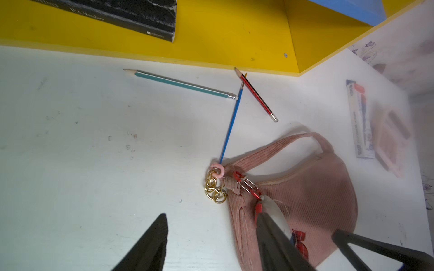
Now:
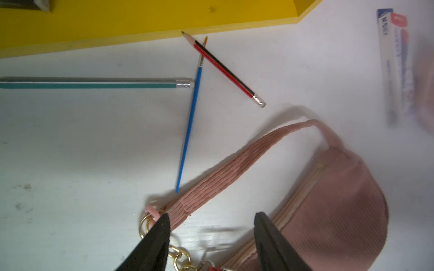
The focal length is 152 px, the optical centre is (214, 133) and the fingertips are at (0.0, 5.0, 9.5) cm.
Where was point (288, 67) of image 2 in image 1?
[292, 101]
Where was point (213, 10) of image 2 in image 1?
[253, 59]
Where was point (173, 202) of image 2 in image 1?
[228, 165]
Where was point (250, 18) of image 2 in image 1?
[272, 68]
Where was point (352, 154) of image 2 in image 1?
[338, 157]
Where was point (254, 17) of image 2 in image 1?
[275, 68]
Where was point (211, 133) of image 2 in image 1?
[245, 130]
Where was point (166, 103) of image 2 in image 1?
[220, 106]
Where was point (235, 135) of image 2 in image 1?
[259, 135]
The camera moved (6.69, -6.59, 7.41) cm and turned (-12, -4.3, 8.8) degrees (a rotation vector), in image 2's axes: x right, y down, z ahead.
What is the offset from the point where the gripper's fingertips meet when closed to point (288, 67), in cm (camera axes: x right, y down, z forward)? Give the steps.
Match in image 1: (292, 101)
Lens distortion: small
Without the rotation = (292, 101) rotated by (12, 4.3, -8.8) degrees = (305, 49)
Disparity in y = 49 − 67 = -18 px
Pixels from centre = 49 − 133 = -84 px
Depth = (focal length × move down − pixels from centre × move ahead) / disparity = (152 × (-6.59) − (-84) × 7.41) / (-18) = (-1001.68 − (-622.44)) / (-18) = -379.24 / (-18) = 21.1 cm
Right of the camera ≈ 10.2 cm
Down from the camera ≈ -8.6 cm
Offset = (right, down, depth) − fingertips = (10.2, -8.6, 21.1) − (0.0, 5.0, 9.5) = (10.2, -13.6, 11.6) cm
Between the fingers? no
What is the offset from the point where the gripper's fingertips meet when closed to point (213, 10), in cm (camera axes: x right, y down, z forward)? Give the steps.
Match in image 1: (253, 59)
Lens distortion: small
Without the rotation = (253, 59) rotated by (12, 4.3, -8.8) degrees = (256, 5)
Disparity in x = 256 − 213 = 43 px
Pixels from centre = 256 − 214 = 42 px
Depth = (focal length × move right − pixels from centre × move ahead) / disparity = (152 × 6.69 − 42 × 7.41) / 43 = (1016.88 − 311.22) / 43 = 705.66 / 43 = 16.4 cm
Right of the camera ≈ -0.1 cm
Down from the camera ≈ -12.5 cm
Offset = (right, down, depth) − fingertips = (-0.1, -12.5, 16.4) − (0.0, 5.0, 9.5) = (-0.1, -17.5, 6.9) cm
Between the fingers? no
